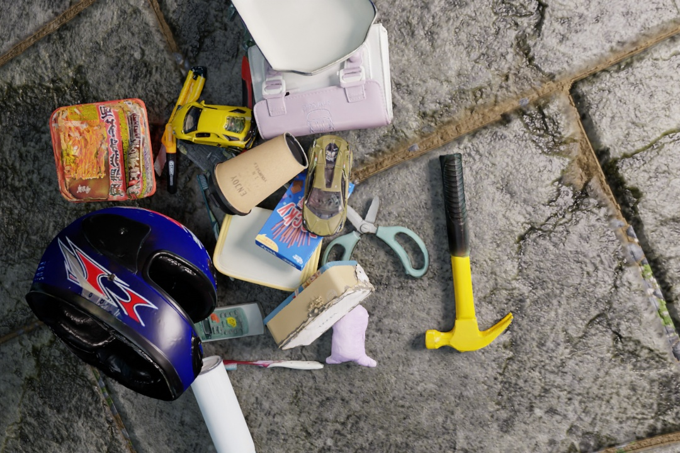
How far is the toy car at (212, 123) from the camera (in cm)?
91.2
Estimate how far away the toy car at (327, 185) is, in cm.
86.3
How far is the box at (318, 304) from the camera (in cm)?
89.5
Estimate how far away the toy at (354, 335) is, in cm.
92.8
